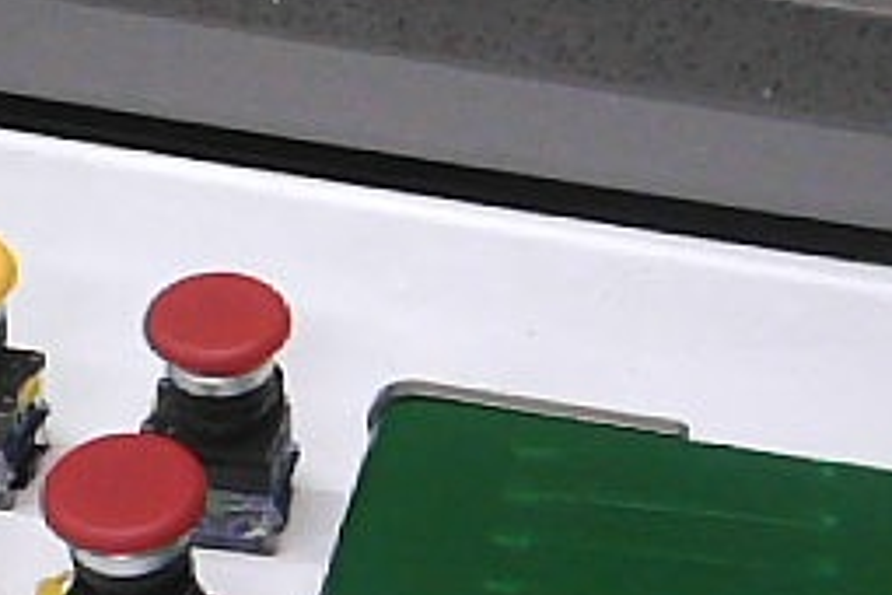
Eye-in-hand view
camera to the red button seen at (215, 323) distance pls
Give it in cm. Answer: 44.6
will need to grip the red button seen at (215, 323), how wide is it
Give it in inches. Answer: 1.4
